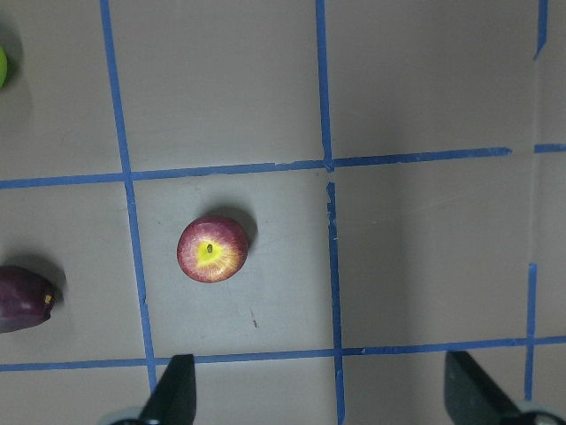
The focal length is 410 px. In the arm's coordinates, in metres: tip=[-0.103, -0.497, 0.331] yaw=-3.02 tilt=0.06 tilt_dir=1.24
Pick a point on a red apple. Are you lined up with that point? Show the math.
Red apple: at (213, 250)
Going straight down, the gripper lands at: (303, 216)
Offset right in the image ~ -0.098 m
Offset up in the image ~ -0.026 m
Image right, in the arm's axes = (cos(yaw), sin(yaw)) = (cos(-3.02), sin(-3.02)) = (-0.993, -0.121)
Image up, in the arm's axes = (-sin(yaw), cos(yaw)) = (0.121, -0.993)
Move = offset right * image right + offset up * image up = -0.098 * (-0.993, -0.121) + (-0.026) * (0.121, -0.993) = (0.094, 0.038) m
Target = tip + move = (-0.103, -0.497) + (0.094, 0.038) = (-0.009, -0.459) m
Length of the move = sqrt(0.094**2 + 0.038**2) = 0.101 m
Lined up (within 0.02 m)? 0.101 >= 0.02, so no
